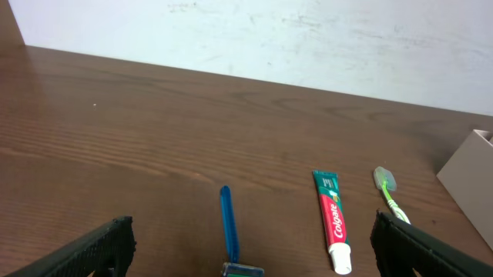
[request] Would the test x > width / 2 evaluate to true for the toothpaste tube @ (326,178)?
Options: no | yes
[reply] yes
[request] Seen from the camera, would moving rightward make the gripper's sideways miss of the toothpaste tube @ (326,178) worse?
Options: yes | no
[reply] no
